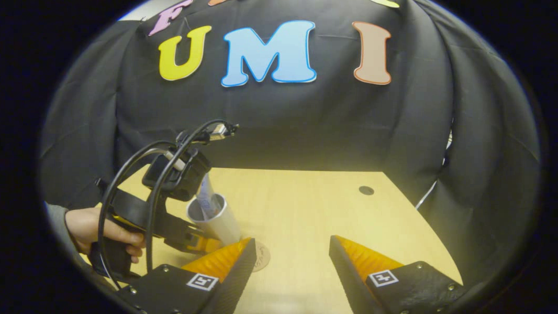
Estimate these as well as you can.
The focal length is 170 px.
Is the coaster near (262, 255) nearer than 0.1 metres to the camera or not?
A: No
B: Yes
A
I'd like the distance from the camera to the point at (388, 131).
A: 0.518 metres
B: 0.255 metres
A
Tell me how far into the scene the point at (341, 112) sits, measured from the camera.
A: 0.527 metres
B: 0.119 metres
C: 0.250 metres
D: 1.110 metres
A
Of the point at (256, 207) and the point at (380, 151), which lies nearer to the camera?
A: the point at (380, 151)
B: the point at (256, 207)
B
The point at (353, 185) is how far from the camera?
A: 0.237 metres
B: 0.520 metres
B
